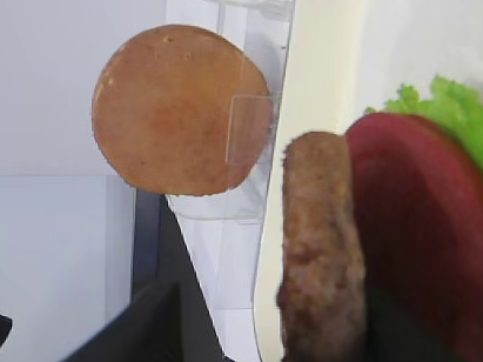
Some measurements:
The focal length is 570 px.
1. What planar move lines the claw up with the tomato slice at (429, 236), no forward motion? In cm, please. Number only. Use signs: + is right and down.
+4, -1
2. Along the gripper's pointing direction, how far is the fingertip plane from the tomato slice at (429, 236)? In cm, please. Number only.
2
3. How far must the arm move sideways so the gripper is aligned with the patty at (323, 320)? In cm, please. Number only. Use signs: + is right.
+1
4. distance from camera to the patty at (323, 320)? In cm, please. Number only.
10
